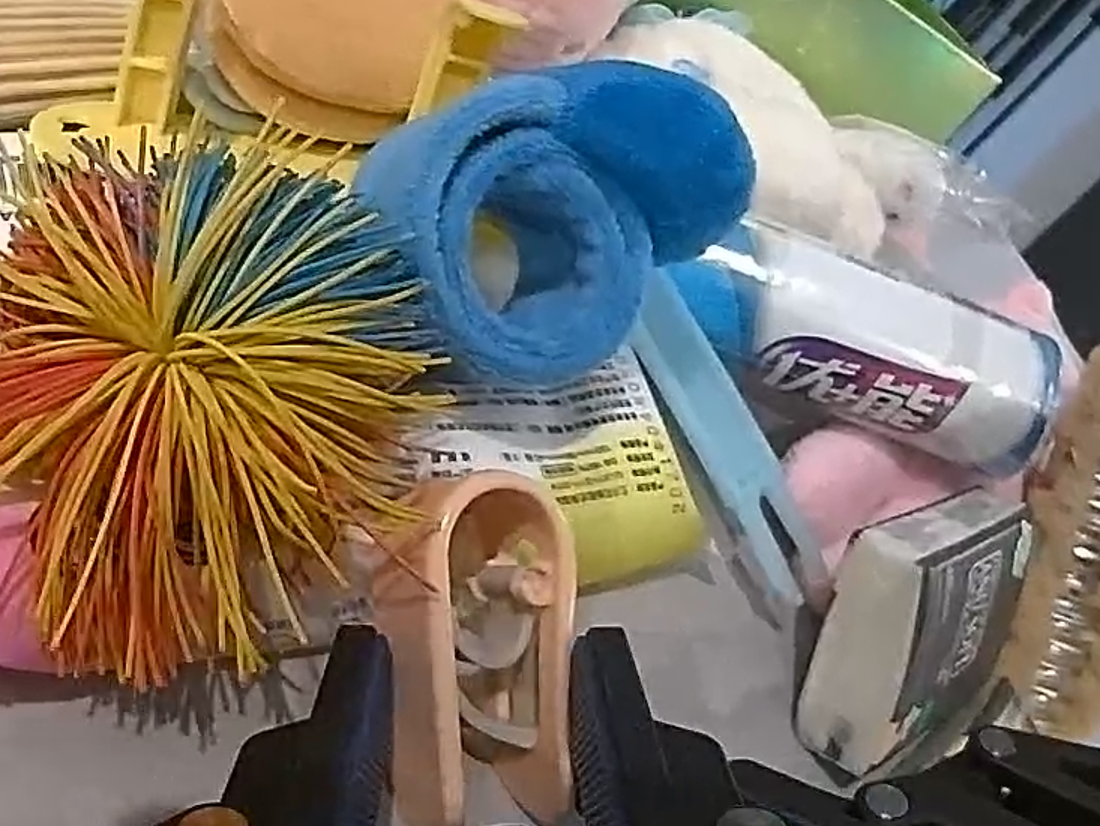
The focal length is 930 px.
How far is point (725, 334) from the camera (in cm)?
18.6
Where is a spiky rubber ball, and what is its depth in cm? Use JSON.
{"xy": [179, 368], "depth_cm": 9.8}
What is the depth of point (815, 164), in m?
0.23
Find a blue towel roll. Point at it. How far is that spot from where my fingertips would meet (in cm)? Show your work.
Where the fingertips would meet: pixel (482, 654), depth ~ 13.1 cm
Blue towel roll: pixel (554, 233), depth ~ 14.2 cm
Forward = object depth - fingertip depth = 14.2 - 13.1 = 1.1 cm
Right of the fingertips ~ 1.1 cm
Down from the fingertips ~ -6.3 cm
Total distance = sqrt(forward**2 + right**2 + down**2) = sqrt(1.1**2 + 1.1**2 + (-6.3)**2) = 6.5 cm
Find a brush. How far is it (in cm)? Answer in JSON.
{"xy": [1094, 533], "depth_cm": 18.8}
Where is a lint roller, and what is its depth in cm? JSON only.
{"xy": [899, 353], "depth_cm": 17.6}
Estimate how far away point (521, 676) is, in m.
0.13
